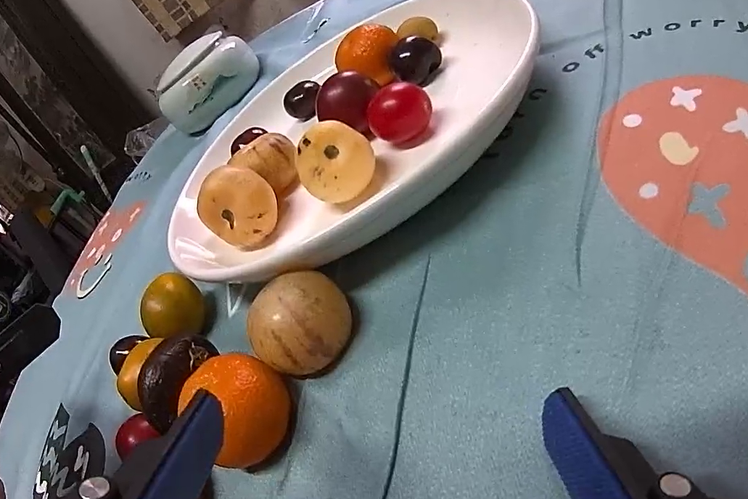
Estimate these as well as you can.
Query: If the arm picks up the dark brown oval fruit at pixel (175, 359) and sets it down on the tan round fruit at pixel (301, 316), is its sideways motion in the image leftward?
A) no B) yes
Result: A)
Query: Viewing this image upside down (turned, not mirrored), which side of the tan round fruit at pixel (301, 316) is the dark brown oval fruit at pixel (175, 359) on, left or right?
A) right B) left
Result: A)
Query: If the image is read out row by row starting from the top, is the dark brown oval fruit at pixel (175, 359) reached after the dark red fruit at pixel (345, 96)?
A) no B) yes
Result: B)
